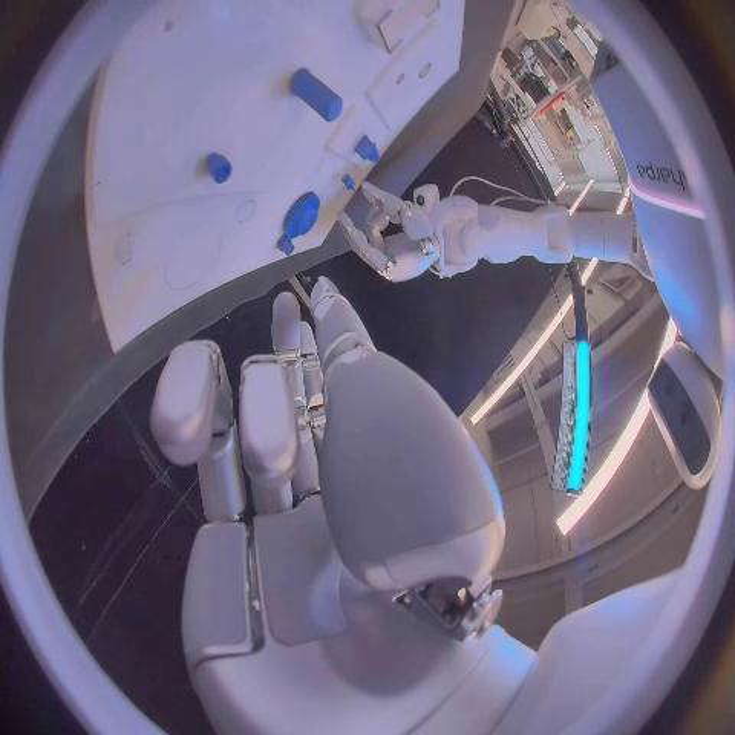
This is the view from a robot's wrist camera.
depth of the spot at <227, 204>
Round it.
Around 14 cm.
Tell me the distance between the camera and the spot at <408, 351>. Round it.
Around 106 cm.
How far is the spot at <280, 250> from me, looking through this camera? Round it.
Around 27 cm.
